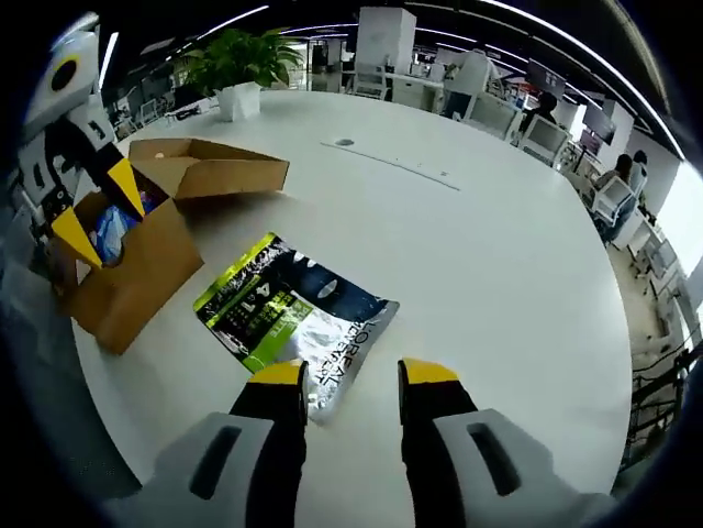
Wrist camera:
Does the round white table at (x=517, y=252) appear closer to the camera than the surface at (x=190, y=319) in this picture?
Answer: Nope.
